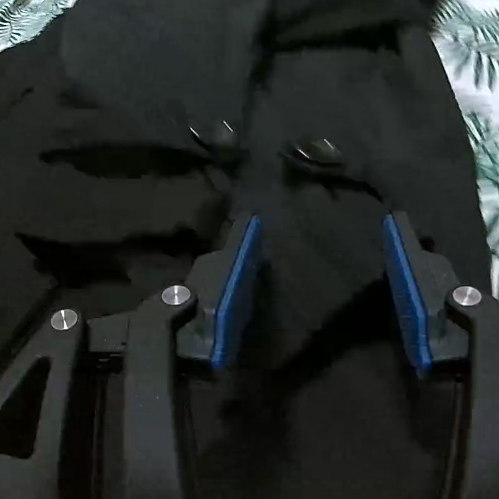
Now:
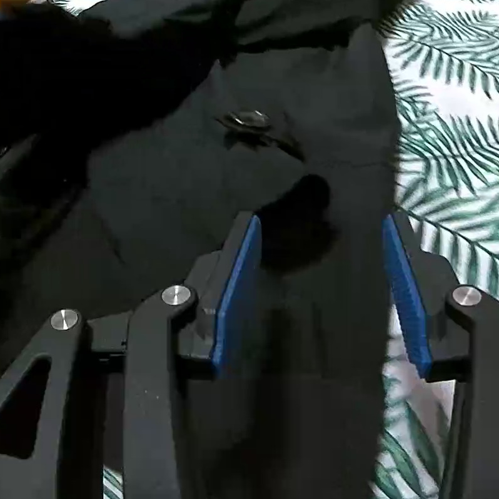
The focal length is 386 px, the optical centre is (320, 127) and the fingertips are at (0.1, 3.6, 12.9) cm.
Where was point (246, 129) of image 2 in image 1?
[312, 160]
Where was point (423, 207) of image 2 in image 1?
out of view
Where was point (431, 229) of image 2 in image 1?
out of view
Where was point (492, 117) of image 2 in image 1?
out of view
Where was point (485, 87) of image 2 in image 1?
out of view
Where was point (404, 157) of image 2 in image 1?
[479, 185]
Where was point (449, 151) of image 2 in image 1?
out of view
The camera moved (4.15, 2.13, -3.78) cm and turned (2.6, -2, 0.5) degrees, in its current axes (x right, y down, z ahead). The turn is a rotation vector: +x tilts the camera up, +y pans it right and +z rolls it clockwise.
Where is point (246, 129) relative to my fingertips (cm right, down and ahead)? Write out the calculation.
Match in image 1: (312, 160)
Lens distortion: small
Without the rotation = (312, 160) rotated by (-2.6, 2, -0.5) degrees = (326, 178)
Disparity in x = 326 − 246 = 80 px
Pixels from centre = 326 − 320 = 6 px
Depth = (focal length × move right − pixels from centre × move ahead) / disparity = (386 × 4.15 − 6 × (-3.78)) / 80 = (1601.9 − (-22.68)) / 80 = 1624.58 / 80 = 20.3 cm
Right of the camera = (x − centre x) × depth / focal length = (246 − 320) × 20.3 / 386 = -3.9 cm
Down from the camera = (y − centre y) × depth / focal length = (129 − 127) × 20.3 / 386 = 0.1 cm
From the fingertips = (right, down, depth) − fingertips = (-3.9, 0.1, 20.3) − (0.1, 3.6, 12.9) = (-4.0, -3.5, 7.4) cm
Is that point where the fingertips would close? no
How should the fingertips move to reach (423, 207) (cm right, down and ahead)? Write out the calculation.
Match in image 1: out of view, so can't triangulate
Depth by eye ≈ 19.8 cm
Right of the camera ≈ 5.5 cm
Down from the camera ≈ 4.3 cm
From the fingertips = (right, down, depth) − fingertips = (5.5, 4.3, 19.8) − (0.1, 3.6, 12.9) = (5.4, 0.7, 6.9) cm
Is that point where the fingertips would close? no
